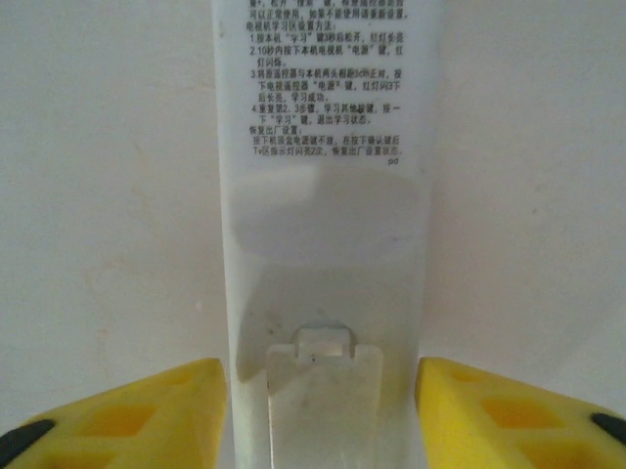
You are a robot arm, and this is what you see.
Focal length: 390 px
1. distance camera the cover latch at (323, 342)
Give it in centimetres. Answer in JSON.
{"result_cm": 8.8}
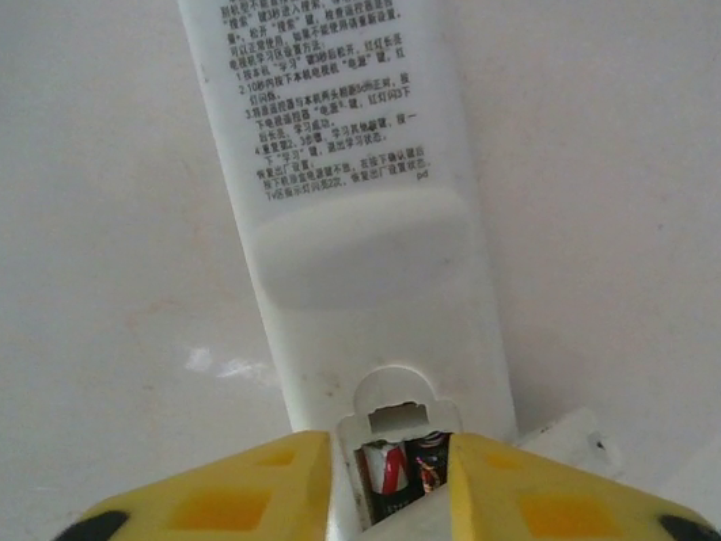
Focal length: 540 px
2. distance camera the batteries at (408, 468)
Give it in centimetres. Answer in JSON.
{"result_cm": 11.1}
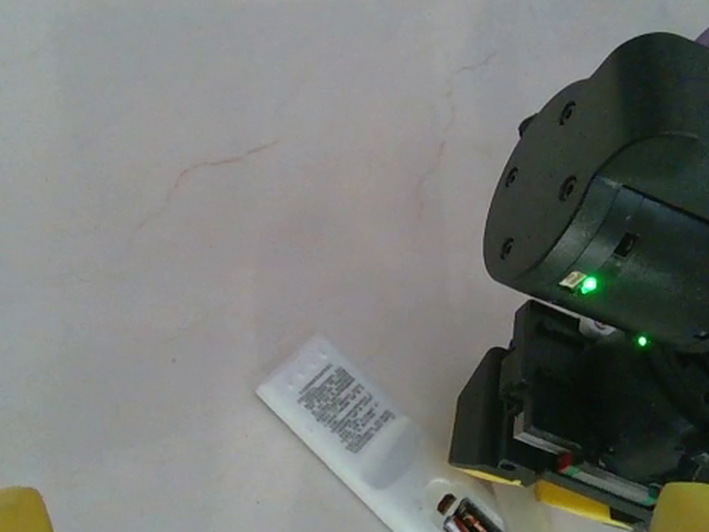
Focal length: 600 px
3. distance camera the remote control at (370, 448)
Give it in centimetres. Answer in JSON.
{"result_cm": 29.4}
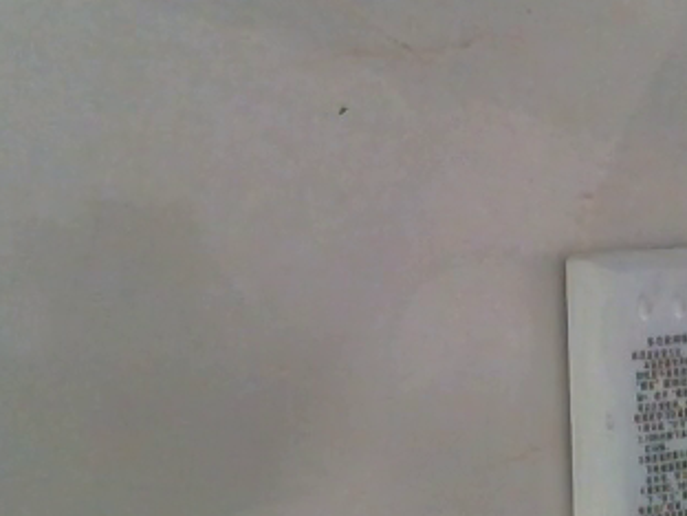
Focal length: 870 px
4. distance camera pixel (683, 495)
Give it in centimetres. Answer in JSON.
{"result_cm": 17.7}
